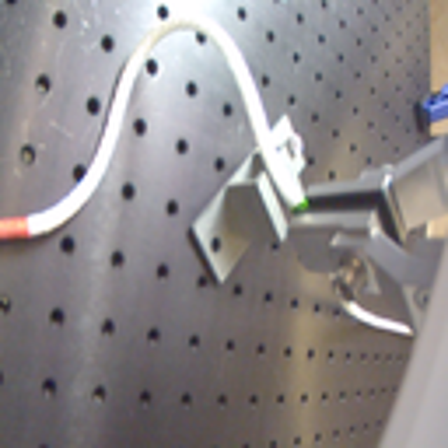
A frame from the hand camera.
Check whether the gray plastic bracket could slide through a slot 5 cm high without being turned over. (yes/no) Yes.
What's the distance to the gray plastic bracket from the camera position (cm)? 20 cm.
